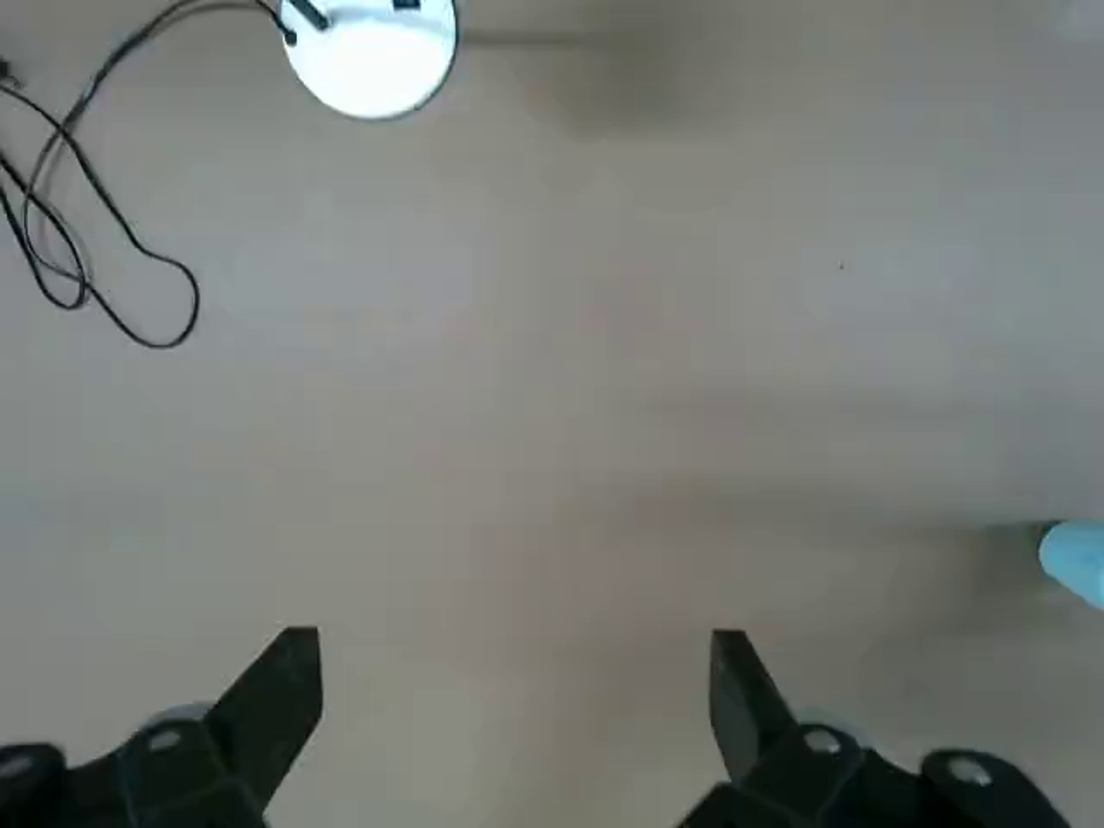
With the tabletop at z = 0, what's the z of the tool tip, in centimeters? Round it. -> approximately 44 centimetres
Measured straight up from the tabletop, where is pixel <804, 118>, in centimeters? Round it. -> approximately 0 centimetres
